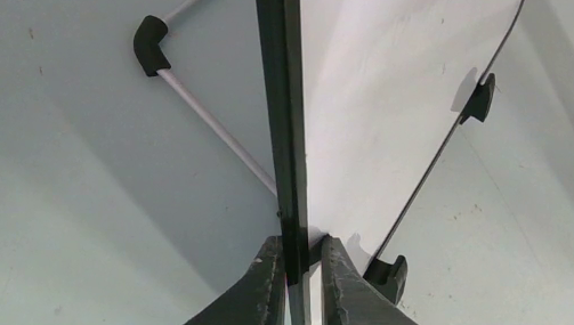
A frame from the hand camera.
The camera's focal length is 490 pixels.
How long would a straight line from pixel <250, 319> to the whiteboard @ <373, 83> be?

Approximately 8.1 centimetres.

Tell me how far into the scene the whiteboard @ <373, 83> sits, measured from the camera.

It's roughly 13.9 centimetres from the lens.

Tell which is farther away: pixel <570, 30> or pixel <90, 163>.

Pixel <570, 30>, by depth.

